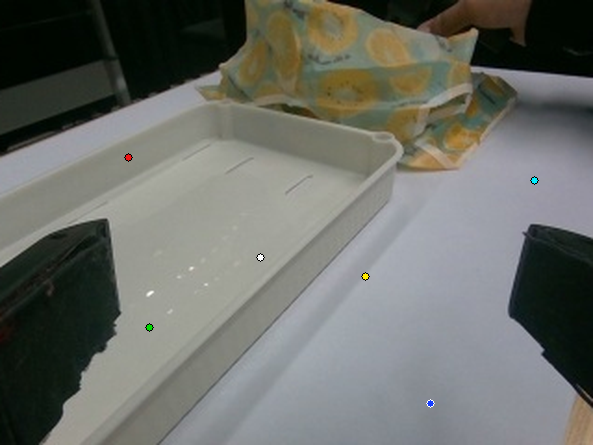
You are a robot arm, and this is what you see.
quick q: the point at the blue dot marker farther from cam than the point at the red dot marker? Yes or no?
no

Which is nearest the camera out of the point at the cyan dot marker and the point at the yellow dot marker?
point at the yellow dot marker

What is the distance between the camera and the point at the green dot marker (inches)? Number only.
8

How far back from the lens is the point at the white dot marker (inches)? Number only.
10

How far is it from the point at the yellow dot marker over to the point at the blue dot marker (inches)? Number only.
3

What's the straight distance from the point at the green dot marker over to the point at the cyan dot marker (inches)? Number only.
12

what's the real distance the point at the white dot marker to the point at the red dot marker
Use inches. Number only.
6

